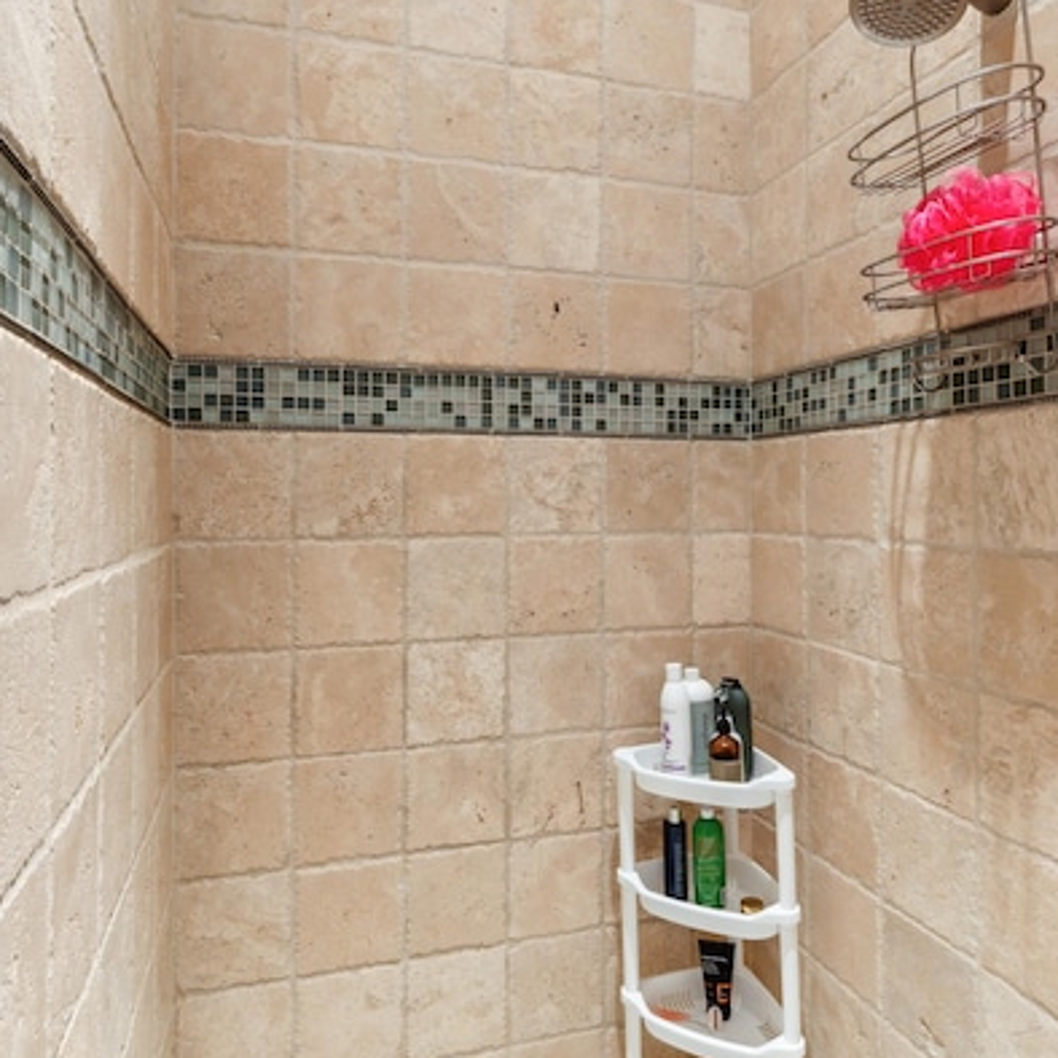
Question: How much is the width of the green bottle at (707, 860)?
Answer: 0.2 feet

Question: Checking: how far is the green bottle at (707, 860) from my camera right now?
Answer: 5.1 feet

Question: How long is the green bottle at (707, 860)?
Answer: 0.5 feet

